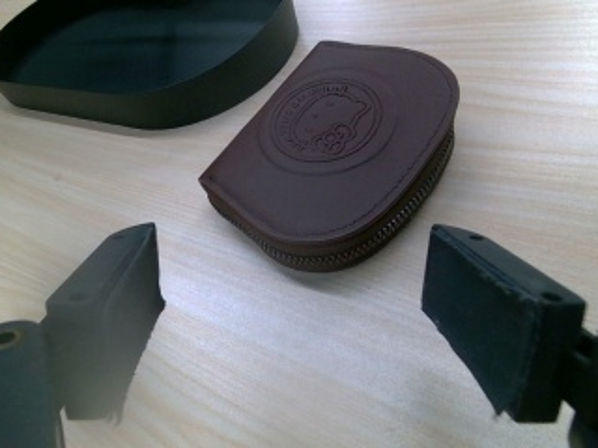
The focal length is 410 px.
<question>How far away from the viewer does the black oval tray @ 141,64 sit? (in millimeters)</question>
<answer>314</answer>
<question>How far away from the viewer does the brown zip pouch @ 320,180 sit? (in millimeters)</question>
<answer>159</answer>
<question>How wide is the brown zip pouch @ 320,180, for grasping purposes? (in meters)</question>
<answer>0.109</answer>
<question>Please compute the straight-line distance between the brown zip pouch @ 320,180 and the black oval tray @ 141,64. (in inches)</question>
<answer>8.6</answer>
